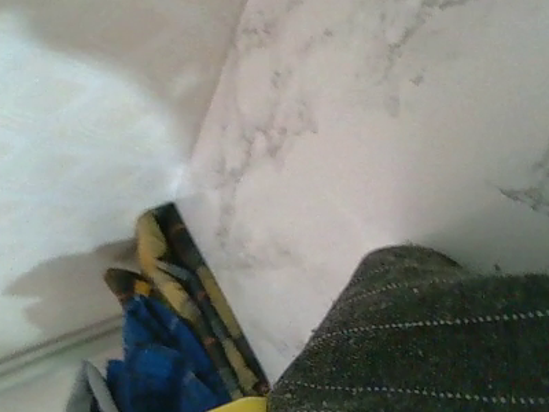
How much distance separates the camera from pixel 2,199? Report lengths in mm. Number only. 286
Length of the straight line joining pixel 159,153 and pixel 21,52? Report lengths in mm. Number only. 131
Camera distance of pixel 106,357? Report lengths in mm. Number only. 682
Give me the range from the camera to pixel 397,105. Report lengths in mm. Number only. 175
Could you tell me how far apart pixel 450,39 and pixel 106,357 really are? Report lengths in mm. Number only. 641
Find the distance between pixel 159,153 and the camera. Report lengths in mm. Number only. 325
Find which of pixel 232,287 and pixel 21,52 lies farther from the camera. pixel 232,287
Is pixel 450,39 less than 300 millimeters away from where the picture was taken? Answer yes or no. yes
